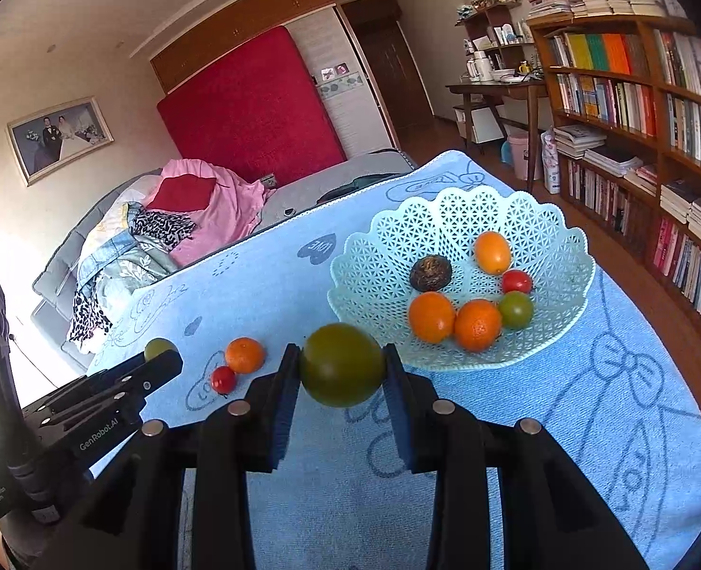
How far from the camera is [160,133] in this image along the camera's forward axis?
2.493 metres

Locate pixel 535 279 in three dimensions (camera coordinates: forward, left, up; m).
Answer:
(0.218, -0.161, 0.004)

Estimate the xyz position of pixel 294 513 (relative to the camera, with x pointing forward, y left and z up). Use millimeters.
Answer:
(157, 37, -160)

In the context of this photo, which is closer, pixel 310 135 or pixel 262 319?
pixel 262 319

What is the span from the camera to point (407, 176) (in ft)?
1.655

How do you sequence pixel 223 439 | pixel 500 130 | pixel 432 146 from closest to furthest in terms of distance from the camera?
1. pixel 223 439
2. pixel 500 130
3. pixel 432 146

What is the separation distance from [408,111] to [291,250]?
17.066ft

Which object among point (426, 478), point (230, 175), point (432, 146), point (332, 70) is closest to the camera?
point (426, 478)

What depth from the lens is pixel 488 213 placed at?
0.893 feet

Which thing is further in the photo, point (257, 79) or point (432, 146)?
point (432, 146)

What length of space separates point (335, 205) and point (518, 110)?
2373mm

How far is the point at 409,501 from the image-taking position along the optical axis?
140 millimetres

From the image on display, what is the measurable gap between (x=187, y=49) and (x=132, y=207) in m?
2.649

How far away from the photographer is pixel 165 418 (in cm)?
26.0

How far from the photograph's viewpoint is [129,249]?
1.013 m

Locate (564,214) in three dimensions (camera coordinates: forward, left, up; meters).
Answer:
(1.336, -1.253, 0.403)

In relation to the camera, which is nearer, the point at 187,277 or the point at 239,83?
the point at 187,277

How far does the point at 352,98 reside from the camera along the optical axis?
280.4 cm

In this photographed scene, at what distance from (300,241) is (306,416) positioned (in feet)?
0.989

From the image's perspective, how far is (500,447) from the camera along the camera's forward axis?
0.064m

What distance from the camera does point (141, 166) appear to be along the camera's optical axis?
7.074 ft

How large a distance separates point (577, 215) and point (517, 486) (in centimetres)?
181.5

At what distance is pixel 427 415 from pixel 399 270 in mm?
219
